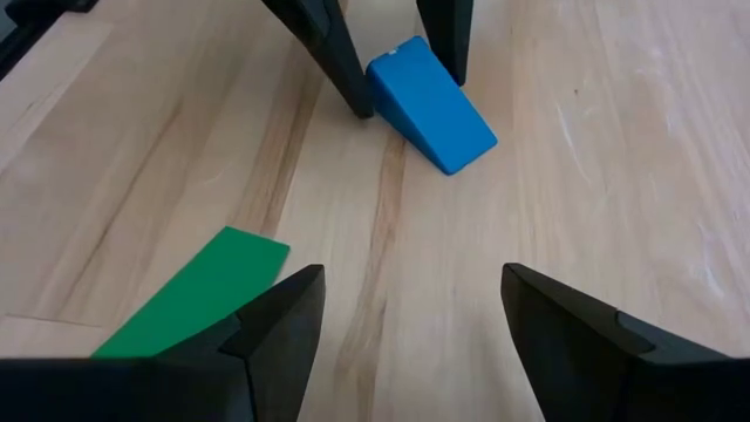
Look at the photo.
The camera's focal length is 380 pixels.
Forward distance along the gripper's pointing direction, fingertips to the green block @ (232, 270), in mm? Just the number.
25
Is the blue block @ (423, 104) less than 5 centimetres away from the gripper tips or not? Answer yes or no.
no
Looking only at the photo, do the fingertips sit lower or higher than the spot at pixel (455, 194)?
lower
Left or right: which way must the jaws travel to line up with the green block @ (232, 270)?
left
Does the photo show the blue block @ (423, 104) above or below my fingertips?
above
